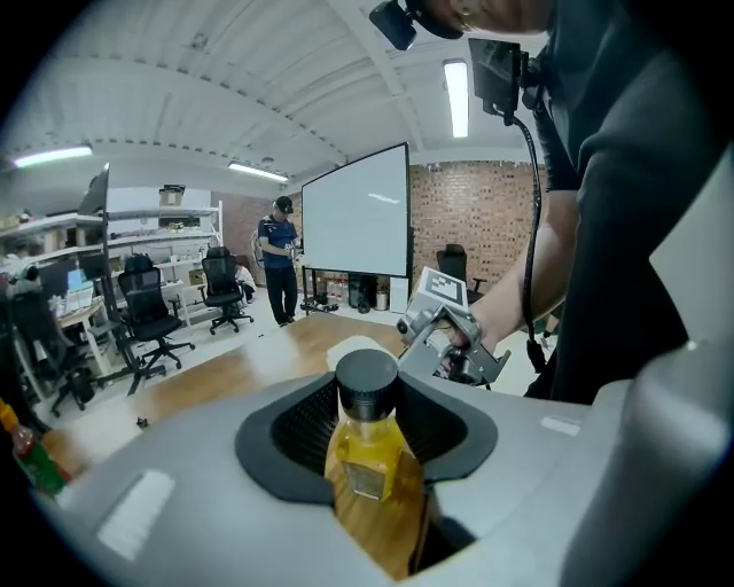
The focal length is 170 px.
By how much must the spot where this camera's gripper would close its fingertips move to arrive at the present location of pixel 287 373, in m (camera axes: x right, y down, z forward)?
(-0.185, 0.133, 0.236)

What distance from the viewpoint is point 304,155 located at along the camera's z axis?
2698 millimetres

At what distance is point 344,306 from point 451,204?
95.32 inches

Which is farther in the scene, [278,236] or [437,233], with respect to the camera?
[437,233]

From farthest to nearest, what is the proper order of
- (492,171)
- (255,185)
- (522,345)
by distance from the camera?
(255,185)
(492,171)
(522,345)

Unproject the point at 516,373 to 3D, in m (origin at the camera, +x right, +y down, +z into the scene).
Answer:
(1.411, 0.787, 1.240)

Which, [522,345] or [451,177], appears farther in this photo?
[451,177]

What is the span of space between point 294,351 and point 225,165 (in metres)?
3.810

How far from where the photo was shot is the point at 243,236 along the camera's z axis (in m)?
4.456

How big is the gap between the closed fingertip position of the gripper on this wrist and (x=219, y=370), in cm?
43.2

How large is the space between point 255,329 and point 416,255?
2.648 metres

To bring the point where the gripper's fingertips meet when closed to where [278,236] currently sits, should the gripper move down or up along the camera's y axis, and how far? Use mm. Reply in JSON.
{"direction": "up", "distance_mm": 643}

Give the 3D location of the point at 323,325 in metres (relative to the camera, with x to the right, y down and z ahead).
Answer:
(-0.152, 0.126, 0.604)

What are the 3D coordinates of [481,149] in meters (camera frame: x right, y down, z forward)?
(1.766, -2.169, 1.951)

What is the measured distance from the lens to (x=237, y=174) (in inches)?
107.50

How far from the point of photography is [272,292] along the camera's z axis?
1.962 meters

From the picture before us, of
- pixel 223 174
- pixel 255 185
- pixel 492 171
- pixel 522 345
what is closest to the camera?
pixel 522 345

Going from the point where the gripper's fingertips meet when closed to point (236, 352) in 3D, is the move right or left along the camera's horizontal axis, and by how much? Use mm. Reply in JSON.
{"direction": "left", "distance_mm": 363}

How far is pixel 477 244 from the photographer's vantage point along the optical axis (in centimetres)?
232.3

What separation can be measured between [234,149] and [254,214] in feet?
7.680

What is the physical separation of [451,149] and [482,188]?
80.6cm

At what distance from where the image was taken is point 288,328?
56.5 cm

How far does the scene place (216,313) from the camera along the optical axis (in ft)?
7.608

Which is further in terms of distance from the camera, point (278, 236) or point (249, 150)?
point (249, 150)

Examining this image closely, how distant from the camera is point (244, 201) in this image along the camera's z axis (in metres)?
4.209

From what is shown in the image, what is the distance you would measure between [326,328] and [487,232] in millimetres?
2738

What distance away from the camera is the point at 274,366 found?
14.32 inches
